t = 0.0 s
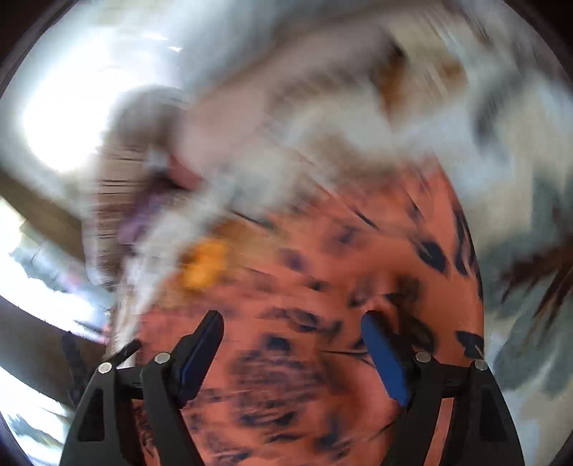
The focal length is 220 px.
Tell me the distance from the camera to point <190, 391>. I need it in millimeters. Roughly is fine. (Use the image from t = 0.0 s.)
About 63mm
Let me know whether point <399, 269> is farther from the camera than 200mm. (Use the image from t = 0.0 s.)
No
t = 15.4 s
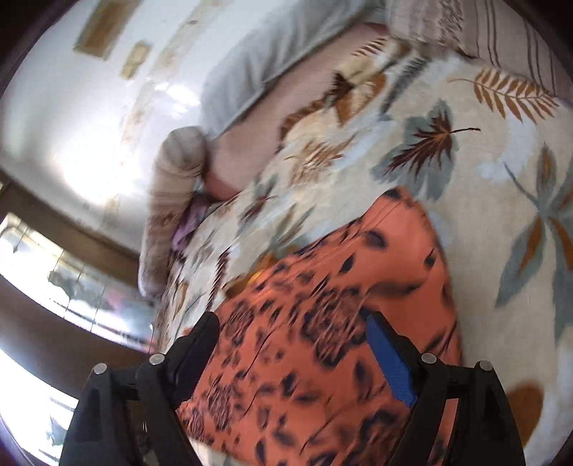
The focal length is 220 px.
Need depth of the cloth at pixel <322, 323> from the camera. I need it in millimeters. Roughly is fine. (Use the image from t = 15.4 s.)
About 189mm
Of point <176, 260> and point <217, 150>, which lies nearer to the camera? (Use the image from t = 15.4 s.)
Point <217, 150>
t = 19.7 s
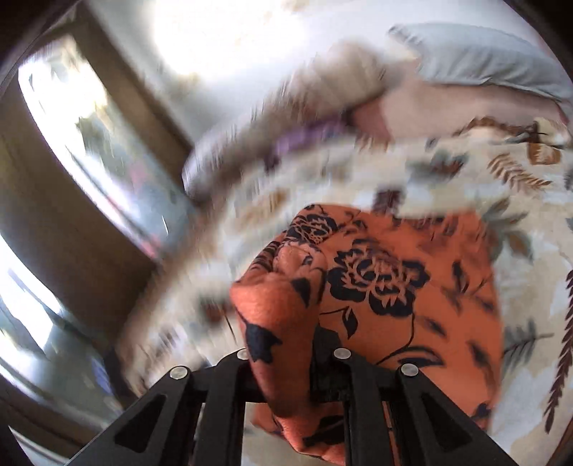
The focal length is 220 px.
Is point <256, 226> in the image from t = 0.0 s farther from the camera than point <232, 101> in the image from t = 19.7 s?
No
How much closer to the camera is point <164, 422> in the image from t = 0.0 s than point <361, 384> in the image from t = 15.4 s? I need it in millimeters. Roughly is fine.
92mm
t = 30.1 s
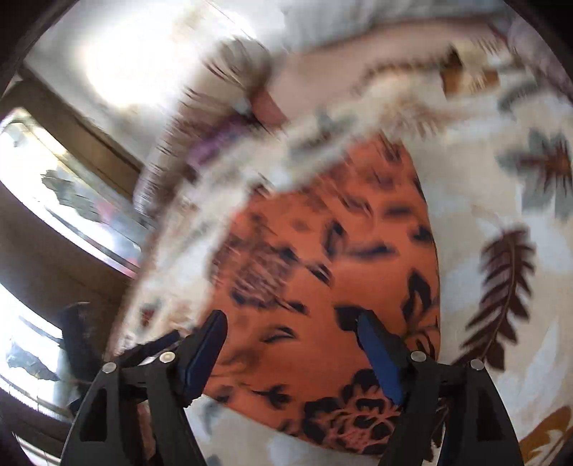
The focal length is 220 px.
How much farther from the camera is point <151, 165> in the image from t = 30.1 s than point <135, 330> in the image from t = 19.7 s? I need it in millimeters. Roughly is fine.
94mm
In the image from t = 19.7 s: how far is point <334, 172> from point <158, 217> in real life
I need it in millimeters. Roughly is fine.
About 826mm
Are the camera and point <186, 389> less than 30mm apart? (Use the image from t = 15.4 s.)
No
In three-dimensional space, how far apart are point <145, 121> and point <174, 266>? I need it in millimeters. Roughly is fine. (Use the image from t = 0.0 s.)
About 285mm
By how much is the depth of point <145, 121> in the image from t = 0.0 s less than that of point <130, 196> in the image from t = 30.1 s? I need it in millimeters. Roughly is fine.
650mm
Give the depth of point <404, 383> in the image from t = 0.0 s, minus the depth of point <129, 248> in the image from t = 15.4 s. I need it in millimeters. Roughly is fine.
-1080mm
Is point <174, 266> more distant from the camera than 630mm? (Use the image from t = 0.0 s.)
No
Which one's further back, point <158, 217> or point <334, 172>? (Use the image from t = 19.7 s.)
Point <158, 217>
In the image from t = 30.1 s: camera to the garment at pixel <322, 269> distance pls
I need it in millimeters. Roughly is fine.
About 170mm
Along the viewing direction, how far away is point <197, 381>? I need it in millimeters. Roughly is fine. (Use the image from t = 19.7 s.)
About 66mm
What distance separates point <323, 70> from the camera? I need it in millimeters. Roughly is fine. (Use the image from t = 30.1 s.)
About 384mm
